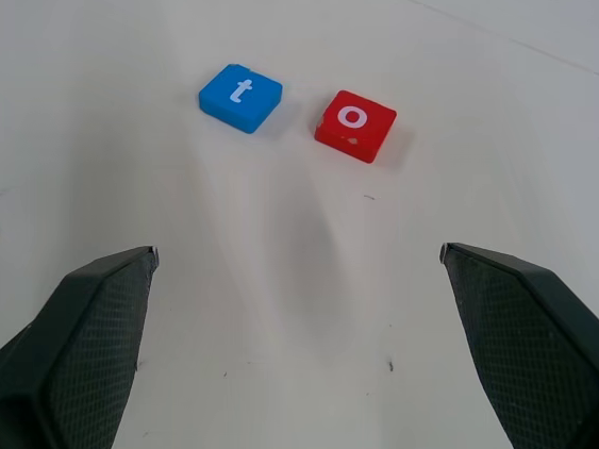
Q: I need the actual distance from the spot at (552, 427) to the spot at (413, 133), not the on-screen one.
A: 17.4 centimeters.
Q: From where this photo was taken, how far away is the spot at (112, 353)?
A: 7.3 centimeters.
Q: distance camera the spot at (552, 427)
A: 6.6 centimeters.
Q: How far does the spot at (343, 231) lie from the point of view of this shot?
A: 18.2 centimeters.
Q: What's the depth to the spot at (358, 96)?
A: 22.0 centimeters.
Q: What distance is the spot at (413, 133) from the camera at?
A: 22.0 centimeters.
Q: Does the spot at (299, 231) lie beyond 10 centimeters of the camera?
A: Yes.
